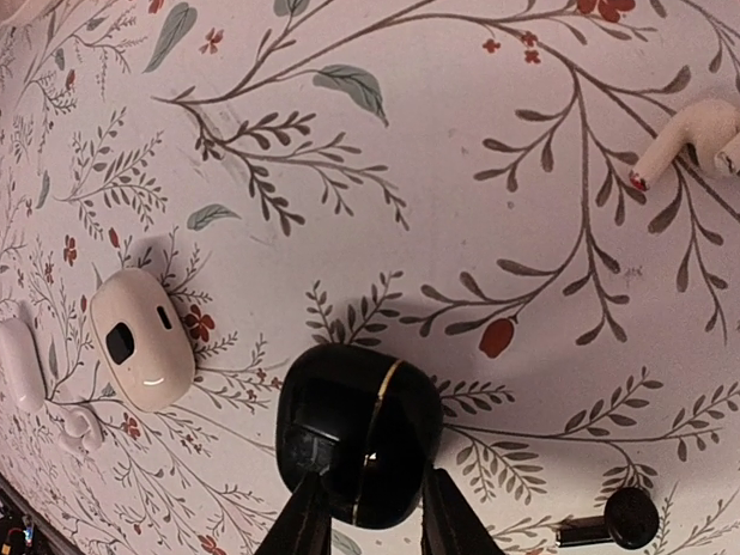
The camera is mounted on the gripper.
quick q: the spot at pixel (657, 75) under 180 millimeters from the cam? yes
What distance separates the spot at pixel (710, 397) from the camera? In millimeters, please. Somewhere near 78 millimeters.
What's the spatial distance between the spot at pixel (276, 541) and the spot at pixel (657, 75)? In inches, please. 5.2 inches or so.
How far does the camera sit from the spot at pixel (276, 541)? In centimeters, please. Approximately 6.3 centimeters.
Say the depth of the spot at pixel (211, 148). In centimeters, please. Approximately 12.6 centimeters.
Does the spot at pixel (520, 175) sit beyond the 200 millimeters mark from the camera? no
